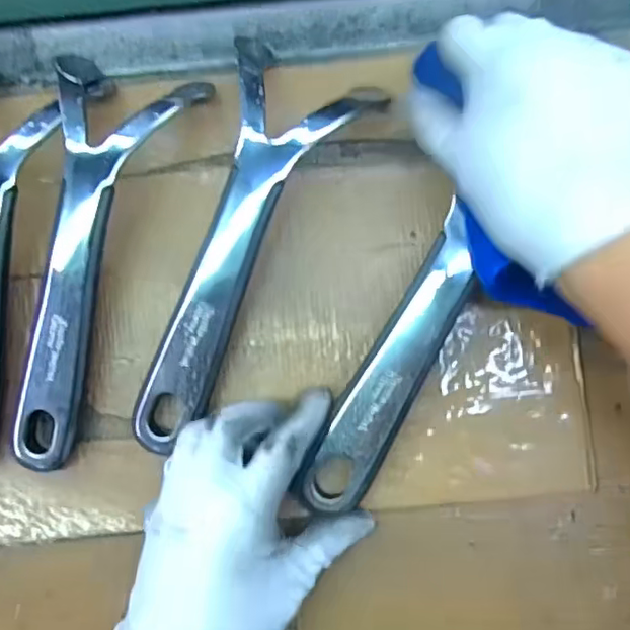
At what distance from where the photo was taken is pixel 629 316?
9.14 inches

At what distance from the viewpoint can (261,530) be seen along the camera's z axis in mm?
268

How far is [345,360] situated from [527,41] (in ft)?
0.56

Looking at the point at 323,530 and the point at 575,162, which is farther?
the point at 323,530

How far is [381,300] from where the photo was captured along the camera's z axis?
1.054ft

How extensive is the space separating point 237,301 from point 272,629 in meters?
0.15

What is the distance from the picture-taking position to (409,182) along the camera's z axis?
0.32 m

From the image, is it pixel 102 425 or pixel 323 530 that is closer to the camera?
pixel 323 530

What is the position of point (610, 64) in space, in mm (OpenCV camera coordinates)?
(118, -100, 241)

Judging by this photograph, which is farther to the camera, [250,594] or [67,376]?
[67,376]

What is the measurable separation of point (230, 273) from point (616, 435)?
8.29 inches

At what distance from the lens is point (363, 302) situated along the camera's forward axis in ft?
1.05

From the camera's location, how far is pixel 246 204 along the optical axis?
0.30 m

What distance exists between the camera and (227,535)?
0.855 ft

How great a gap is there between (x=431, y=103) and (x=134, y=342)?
19.6 cm

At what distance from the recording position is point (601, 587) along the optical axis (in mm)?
300

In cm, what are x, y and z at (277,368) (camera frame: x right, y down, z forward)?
(-2.0, 2.8, 32.0)

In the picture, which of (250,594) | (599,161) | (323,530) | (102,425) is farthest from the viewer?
(102,425)

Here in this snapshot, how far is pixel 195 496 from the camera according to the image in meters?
0.27

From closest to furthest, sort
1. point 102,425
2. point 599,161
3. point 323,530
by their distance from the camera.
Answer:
point 599,161 → point 323,530 → point 102,425

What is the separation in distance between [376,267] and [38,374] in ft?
0.61

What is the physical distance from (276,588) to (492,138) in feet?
0.71

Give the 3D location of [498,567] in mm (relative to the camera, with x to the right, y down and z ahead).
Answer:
(94, 129, 307)
